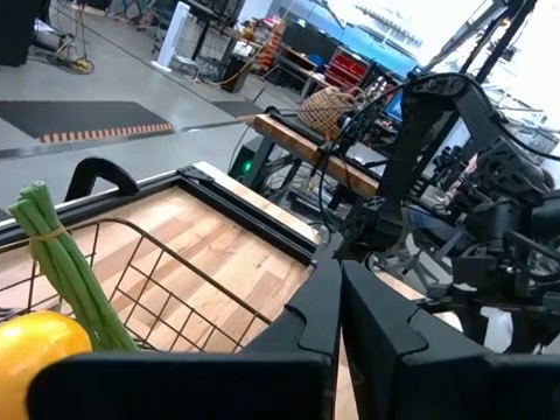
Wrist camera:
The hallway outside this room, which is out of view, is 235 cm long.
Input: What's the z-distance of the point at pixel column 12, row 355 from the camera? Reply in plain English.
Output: Depth: 21.7 cm.
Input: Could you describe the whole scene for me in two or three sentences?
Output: A wire basket with a bundle of green stalks and a round yellow-orange item sits on a light wooden tabletop with a black frame. Dark gripper fingers reach in from the bottom, and black robotic equipment stands on the right. Behind it is a workshop-like room with a gray floor, dark mats, cables, workbenches and a red tool chest.
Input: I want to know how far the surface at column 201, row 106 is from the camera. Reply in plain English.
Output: 469.7 cm, roughly.
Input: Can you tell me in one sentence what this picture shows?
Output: A black gripper is in front of a wooden tabletop with a wire basket holding produce, with a cluttered workshop or lab in the background.
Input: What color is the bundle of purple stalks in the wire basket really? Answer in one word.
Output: Green
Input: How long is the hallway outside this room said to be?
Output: 235 cm
